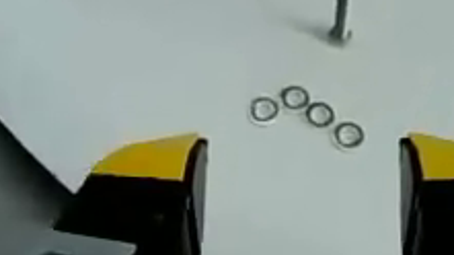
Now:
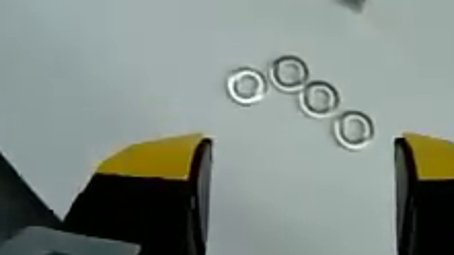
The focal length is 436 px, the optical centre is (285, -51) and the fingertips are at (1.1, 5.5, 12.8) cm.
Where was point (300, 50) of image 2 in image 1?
[302, 81]
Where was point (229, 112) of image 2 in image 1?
[250, 131]
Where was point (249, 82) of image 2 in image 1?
[265, 108]
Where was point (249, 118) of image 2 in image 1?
[266, 134]
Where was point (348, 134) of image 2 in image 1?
[343, 140]
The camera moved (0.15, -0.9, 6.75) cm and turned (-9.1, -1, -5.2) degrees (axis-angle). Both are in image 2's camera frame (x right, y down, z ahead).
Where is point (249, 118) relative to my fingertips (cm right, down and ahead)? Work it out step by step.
Match in image 1: (266, 134)
Lens distortion: too large to triangulate
Depth by eye: about 19.6 cm
Right of the camera: about -1.7 cm
Down from the camera: about 8.0 cm
From the fingertips = (right, down, depth) - fingertips = (-1.7, 8.0, 19.6) - (1.1, 5.5, 12.8) = (-2.8, 2.5, 6.8) cm
Between the fingers? no
